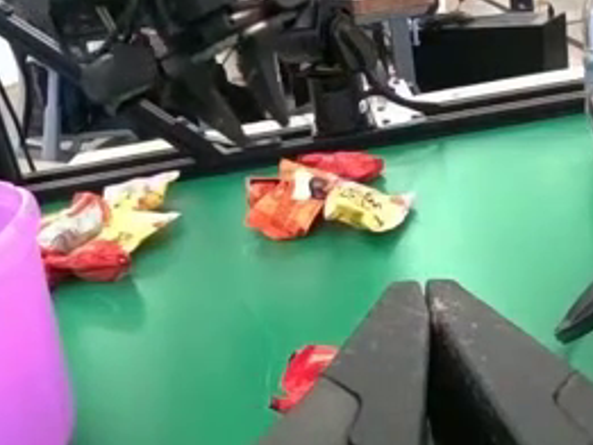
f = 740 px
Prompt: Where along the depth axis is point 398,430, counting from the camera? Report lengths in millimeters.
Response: Approx. 64 millimeters

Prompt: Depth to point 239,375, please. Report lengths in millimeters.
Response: Approx. 421 millimeters

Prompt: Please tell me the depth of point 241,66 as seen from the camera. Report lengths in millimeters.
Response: Approx. 593 millimeters

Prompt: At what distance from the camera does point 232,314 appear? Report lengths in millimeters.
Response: Approx. 487 millimeters

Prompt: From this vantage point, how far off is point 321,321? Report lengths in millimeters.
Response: Approx. 456 millimeters

